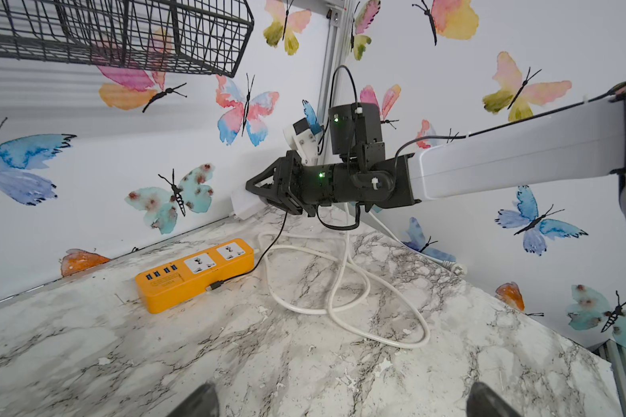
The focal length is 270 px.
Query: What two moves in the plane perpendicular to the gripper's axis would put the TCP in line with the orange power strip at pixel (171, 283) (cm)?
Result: 22.2 to the left, 12.1 down
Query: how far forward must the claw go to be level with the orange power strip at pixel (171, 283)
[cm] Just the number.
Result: 23.2
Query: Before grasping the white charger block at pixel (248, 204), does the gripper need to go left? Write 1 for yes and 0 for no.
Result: 1
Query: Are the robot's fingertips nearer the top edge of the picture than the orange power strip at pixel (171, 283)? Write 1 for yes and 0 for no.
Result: 0
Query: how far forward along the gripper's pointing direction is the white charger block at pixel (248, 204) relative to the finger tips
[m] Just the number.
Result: 0.341
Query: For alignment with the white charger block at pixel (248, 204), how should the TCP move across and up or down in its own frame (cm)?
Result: 14.2 to the left, 5.5 down
